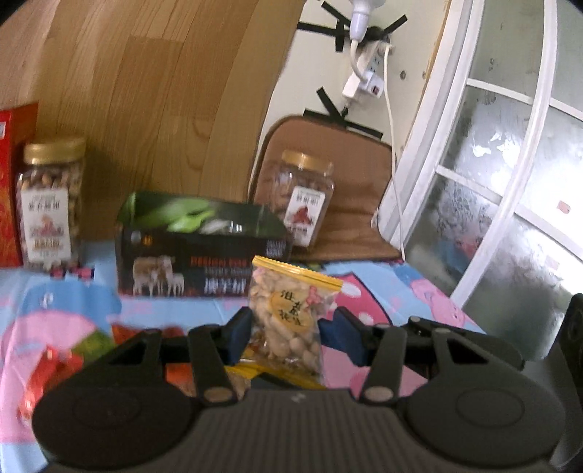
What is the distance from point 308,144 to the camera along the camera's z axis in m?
0.488

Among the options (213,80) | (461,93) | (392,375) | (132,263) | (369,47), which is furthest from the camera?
(461,93)

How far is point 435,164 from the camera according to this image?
24.71 inches

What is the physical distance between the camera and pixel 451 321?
1.358 ft

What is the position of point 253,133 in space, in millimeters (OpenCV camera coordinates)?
(-78, -203, 438)

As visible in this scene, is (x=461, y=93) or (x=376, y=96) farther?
(x=461, y=93)

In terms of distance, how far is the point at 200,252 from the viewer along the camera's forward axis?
27.0cm

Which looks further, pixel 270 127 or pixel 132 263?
pixel 270 127

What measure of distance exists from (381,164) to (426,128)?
171mm

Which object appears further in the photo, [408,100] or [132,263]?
[408,100]

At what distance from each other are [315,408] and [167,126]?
1.406 ft

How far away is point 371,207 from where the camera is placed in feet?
2.251

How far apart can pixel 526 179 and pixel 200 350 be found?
2.094 ft

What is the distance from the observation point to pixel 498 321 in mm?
477

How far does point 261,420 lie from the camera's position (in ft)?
0.162

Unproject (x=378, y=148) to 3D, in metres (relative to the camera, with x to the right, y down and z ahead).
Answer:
(0.188, -0.239, 0.586)

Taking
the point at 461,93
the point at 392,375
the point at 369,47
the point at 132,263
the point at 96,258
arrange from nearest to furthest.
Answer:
1. the point at 392,375
2. the point at 132,263
3. the point at 96,258
4. the point at 369,47
5. the point at 461,93

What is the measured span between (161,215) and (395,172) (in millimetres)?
592

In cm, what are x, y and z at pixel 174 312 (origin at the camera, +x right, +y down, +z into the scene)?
(-13.0, 6.6, 26.0)

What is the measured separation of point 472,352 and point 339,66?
539mm

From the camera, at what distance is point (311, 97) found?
0.453 meters

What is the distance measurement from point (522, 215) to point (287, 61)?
21.94 inches

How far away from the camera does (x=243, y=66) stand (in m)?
0.357
